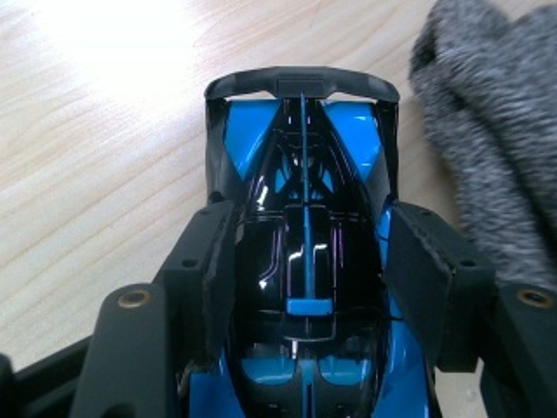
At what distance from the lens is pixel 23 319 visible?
0.406ft

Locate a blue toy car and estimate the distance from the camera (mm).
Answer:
(303, 216), 95 mm

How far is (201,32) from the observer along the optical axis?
7.81 inches

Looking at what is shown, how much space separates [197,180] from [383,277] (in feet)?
0.29

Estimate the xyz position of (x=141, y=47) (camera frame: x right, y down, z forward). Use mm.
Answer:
(-69, -82, 191)

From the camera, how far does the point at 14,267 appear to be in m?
0.13

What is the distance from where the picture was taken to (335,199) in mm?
99

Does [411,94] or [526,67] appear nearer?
[526,67]

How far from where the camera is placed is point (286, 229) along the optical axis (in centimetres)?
9.3

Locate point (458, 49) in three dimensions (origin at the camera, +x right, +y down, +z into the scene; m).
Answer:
(0.057, -0.051, 0.120)

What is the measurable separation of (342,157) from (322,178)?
11mm

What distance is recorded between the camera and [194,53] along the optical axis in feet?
0.62

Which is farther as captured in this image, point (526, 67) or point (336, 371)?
point (526, 67)

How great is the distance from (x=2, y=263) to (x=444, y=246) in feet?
0.47

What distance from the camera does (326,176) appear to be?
103 mm

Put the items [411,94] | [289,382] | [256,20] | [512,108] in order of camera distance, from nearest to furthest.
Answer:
[289,382]
[512,108]
[411,94]
[256,20]

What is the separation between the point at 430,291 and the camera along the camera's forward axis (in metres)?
0.07
